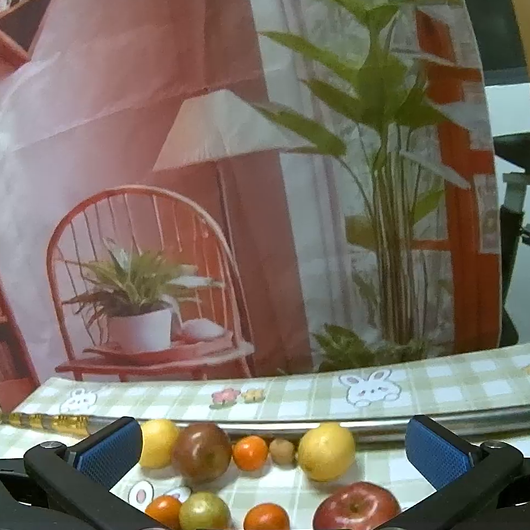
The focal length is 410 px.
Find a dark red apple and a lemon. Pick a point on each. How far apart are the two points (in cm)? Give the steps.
Dark red apple: at (203, 448), depth ≈ 38.8 cm
Lemon: at (158, 433), depth ≈ 42.0 cm
Gap in the image plane ≈ 5.7 cm
Depth gap = 42.0 − 38.8 = 3.2 cm
Straight-line distance = √(gap in the image plane² + depth gap²) = √(5.7² + 3.2²) = 6.5 cm
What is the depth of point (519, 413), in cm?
36.7
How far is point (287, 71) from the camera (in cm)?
58.8
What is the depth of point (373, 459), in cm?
39.6
